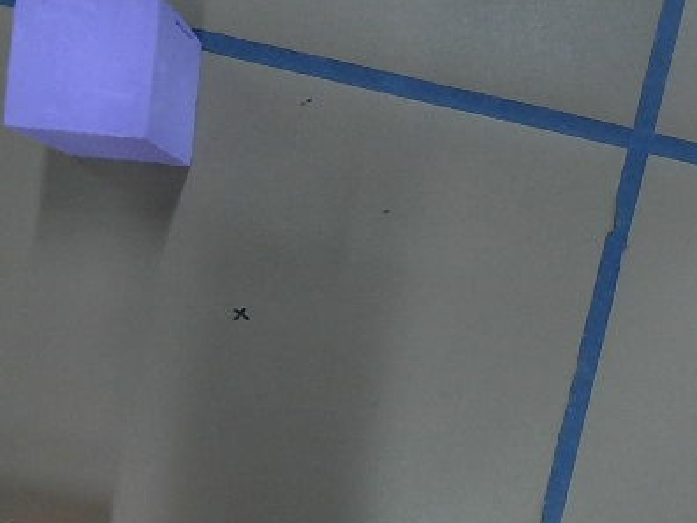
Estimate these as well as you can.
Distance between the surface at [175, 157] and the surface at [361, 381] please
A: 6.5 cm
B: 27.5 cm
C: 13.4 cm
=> C
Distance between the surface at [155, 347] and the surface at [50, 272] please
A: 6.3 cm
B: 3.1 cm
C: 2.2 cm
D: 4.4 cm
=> A
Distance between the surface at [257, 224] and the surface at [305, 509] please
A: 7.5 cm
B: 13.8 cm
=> B
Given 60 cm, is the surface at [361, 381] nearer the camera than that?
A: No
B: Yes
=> B
